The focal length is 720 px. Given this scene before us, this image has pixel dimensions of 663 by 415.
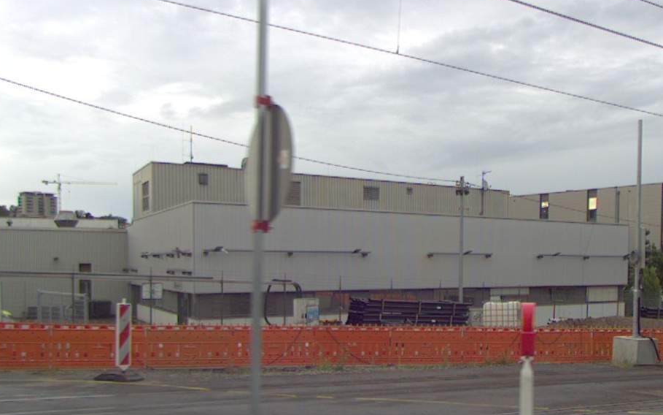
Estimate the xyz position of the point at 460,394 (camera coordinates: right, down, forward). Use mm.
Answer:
(1906, 2640, 10320)

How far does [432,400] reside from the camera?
32.3 feet

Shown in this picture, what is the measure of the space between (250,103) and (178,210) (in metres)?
36.2

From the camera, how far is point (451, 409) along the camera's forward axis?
921cm

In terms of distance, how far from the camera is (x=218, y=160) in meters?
53.0

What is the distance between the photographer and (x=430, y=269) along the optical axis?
4495 centimetres

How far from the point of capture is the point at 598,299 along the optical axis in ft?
177

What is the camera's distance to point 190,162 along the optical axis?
51.5 metres

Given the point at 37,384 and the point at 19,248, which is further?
the point at 19,248

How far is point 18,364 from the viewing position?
50.4 feet

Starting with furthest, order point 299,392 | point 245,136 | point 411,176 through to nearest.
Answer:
point 411,176, point 299,392, point 245,136

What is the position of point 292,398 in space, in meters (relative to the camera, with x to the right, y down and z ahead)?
(-0.54, 2.55, 9.80)

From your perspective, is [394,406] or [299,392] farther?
[299,392]

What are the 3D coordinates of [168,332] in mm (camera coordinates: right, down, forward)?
(-4058, 2969, 17702)

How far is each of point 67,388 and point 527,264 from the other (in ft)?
142

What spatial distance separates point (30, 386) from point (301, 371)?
4.54m

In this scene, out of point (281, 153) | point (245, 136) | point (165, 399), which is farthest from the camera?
point (165, 399)

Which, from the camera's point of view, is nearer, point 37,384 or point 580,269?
point 37,384

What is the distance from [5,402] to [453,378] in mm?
7408

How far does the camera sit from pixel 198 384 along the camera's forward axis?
11.1 meters

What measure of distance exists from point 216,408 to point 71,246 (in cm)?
4803

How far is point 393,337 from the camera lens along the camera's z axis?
64.1 feet

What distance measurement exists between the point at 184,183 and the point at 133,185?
602cm
